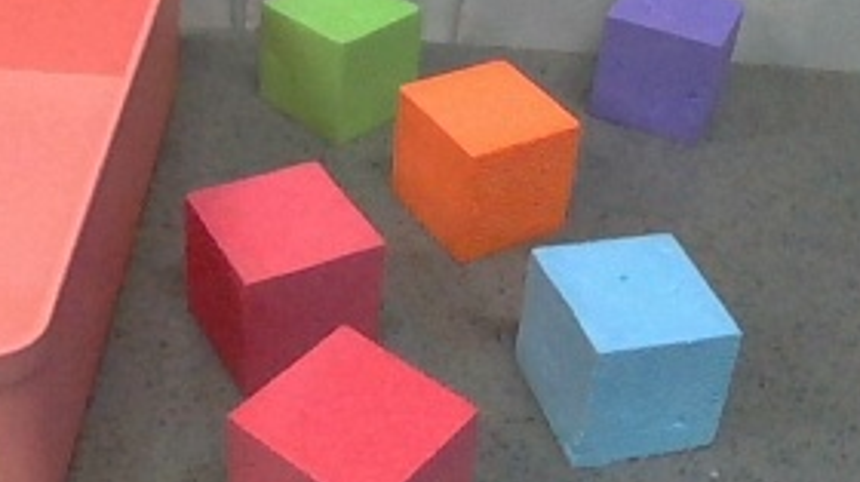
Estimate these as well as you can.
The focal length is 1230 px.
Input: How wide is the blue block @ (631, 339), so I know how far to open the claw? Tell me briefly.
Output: Roughly 0.09 metres.
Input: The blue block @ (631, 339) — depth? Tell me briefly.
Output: Somewhere near 0.44 metres.
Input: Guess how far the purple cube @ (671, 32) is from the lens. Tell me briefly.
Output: About 0.63 metres.
